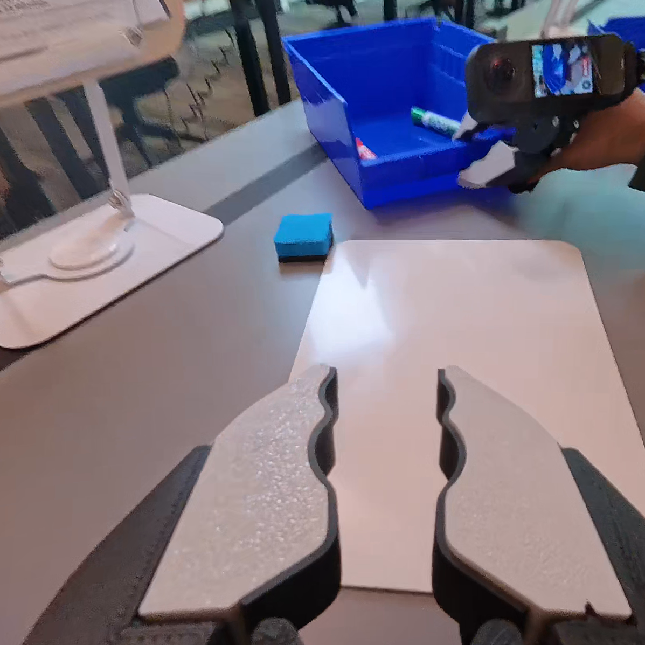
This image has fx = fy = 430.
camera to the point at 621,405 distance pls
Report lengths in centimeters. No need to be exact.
around 25 cm
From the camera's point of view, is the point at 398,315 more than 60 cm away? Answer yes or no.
no
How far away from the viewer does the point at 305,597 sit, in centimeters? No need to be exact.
around 7 cm
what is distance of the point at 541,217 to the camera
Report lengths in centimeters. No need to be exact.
around 43 cm
